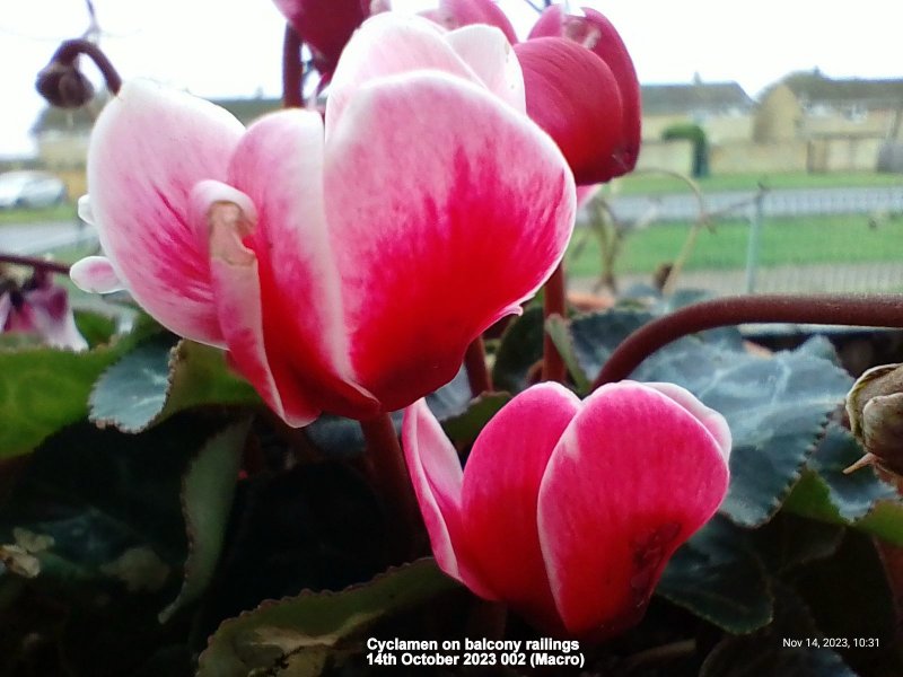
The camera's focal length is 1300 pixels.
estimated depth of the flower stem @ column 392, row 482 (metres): 0.19
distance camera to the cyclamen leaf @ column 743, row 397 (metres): 0.22
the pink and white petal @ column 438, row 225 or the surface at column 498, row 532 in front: pink and white petal @ column 438, row 225
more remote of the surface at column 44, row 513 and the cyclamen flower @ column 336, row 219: surface at column 44, row 513
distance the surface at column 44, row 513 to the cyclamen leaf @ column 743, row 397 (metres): 0.12
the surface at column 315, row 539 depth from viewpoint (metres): 0.20
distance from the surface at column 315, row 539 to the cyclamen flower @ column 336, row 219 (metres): 0.08
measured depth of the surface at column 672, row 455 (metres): 0.15
